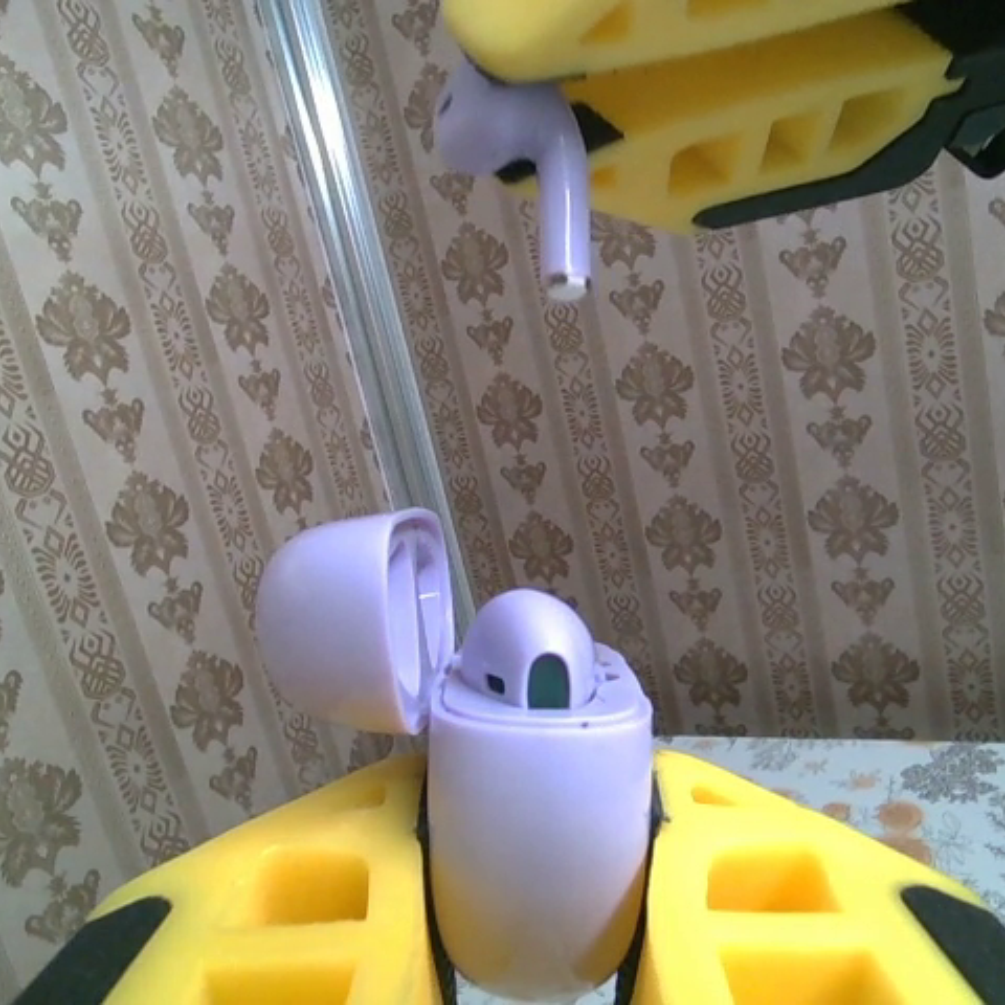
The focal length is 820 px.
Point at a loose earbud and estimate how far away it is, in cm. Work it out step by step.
Pixel: (516, 130)
Edges: (458, 69), (589, 237)
Size in pixels = √((589 - 458)² + (237 - 69)²) = 213 px
True size ≈ 2.6 cm
Depth = focal length × true size / size in pixels = 820 × 2.6 / 213 = 10.0 cm
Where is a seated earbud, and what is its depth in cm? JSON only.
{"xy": [522, 656], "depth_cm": 6.9}
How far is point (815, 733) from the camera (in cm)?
72.0
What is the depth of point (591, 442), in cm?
73.5
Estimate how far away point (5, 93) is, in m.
0.504
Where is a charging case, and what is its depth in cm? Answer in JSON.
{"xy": [543, 819], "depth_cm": 6.6}
